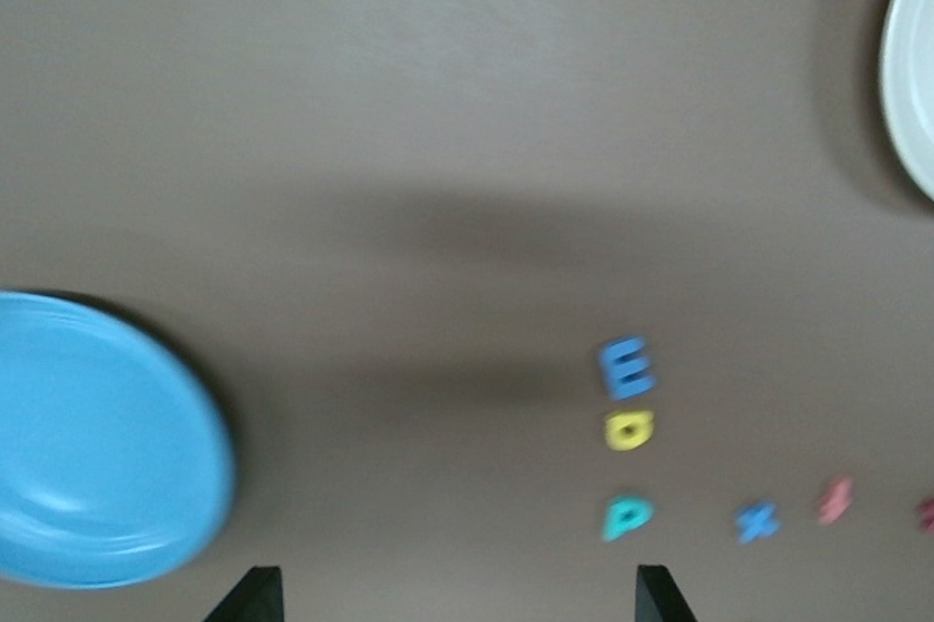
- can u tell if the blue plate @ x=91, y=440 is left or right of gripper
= left
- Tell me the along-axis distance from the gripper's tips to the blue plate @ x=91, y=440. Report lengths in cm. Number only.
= 20.4
